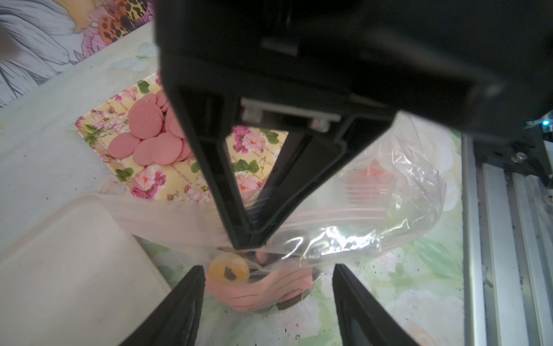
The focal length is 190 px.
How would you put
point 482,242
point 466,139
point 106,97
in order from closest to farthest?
point 482,242
point 466,139
point 106,97

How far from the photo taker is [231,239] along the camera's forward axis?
9.2cm

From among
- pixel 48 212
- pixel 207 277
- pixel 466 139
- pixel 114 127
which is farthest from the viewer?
pixel 114 127

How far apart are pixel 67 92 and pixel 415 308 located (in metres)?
0.59

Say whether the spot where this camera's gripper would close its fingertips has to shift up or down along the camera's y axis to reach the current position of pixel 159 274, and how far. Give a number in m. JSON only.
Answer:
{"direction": "down", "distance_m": 0.047}

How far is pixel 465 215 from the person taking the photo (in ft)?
0.68

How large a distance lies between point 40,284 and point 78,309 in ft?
0.17

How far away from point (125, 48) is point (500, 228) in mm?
683

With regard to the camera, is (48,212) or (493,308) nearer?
(493,308)

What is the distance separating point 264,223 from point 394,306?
0.16 metres

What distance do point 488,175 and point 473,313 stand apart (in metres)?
0.15

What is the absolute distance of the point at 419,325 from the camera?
0.16 metres

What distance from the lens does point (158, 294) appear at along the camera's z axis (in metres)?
0.18

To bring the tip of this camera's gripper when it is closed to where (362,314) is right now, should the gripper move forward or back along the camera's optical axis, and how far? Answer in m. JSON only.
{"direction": "back", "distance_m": 0.027}

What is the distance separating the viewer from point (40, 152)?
28.3 centimetres

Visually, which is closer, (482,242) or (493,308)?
(493,308)

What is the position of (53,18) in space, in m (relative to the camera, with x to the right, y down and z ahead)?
(-0.432, -0.278, 0.384)

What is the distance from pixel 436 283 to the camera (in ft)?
0.58

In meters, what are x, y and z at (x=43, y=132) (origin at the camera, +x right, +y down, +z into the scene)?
(-0.357, -0.052, 0.305)

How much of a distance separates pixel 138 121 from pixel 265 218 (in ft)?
0.92

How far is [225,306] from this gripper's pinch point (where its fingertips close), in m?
0.11

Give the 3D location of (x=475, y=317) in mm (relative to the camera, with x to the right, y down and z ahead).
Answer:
(172, 118, 162)

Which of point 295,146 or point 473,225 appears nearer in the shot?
point 295,146

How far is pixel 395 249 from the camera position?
0.19 m

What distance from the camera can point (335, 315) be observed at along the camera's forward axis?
16.7 cm

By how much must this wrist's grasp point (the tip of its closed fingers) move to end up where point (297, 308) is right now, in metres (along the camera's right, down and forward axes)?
(0.023, 0.065, 0.074)

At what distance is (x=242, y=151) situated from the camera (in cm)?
26.2
